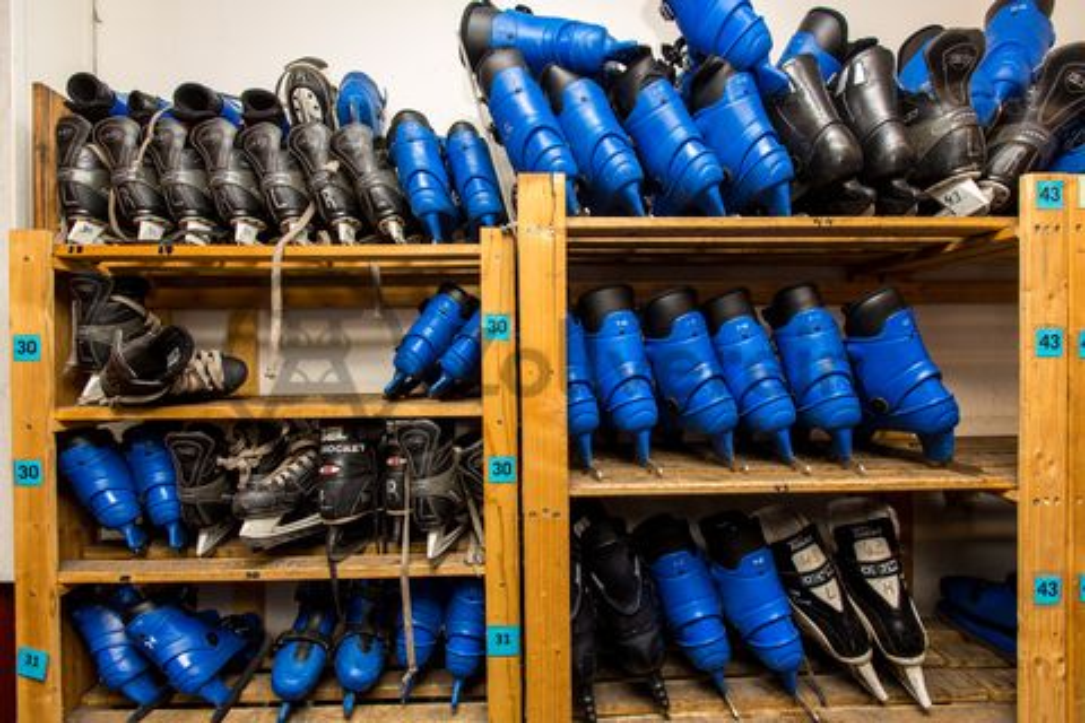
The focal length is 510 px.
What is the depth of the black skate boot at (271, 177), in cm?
108.5
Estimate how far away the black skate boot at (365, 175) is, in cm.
108.7
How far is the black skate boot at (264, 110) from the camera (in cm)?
113.1
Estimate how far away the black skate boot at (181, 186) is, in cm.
108.9
